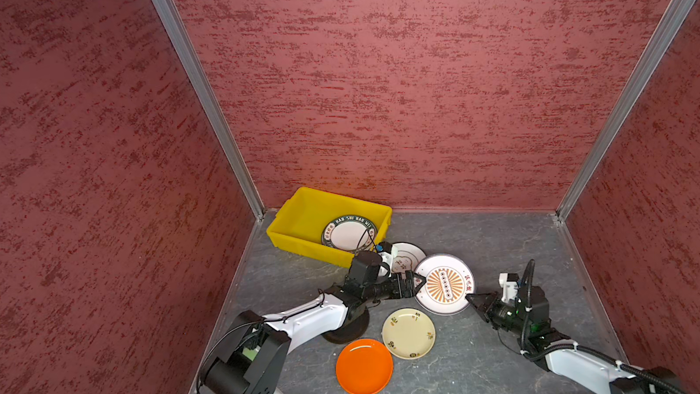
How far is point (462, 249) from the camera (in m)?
1.136
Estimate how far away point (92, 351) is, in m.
0.584
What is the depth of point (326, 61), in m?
0.853
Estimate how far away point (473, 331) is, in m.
0.932
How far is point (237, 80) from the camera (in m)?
0.899
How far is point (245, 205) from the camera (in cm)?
120.4
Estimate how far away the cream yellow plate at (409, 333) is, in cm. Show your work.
Edge pixels: (382, 333), (436, 333)
Real size ≈ 15.5 cm
Apparent size = 436 - 382 = 54 px
Focal length ≈ 320 px
Distance = focal length · real size / apparent size = 320 · 15.5 / 54 = 91.9 cm
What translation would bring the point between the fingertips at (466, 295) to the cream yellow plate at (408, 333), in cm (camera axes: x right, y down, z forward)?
-15.9, 11.5, 3.6
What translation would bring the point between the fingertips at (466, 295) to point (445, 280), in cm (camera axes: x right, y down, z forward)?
-5.3, -4.0, 2.5
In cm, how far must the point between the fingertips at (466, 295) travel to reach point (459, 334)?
13.3
